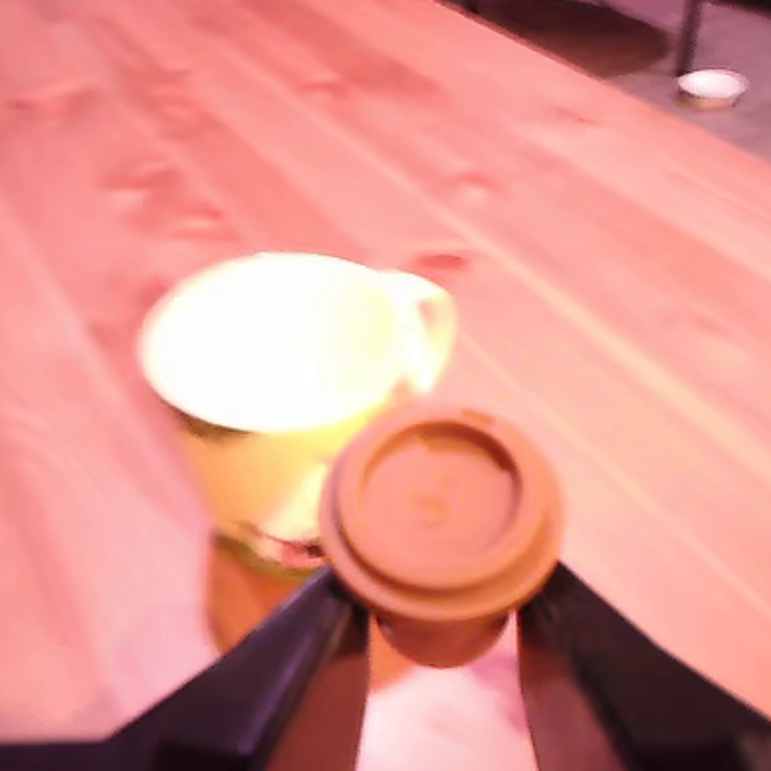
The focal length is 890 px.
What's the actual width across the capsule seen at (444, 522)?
approx. 2.7 cm
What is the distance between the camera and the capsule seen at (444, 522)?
approx. 9.8 cm
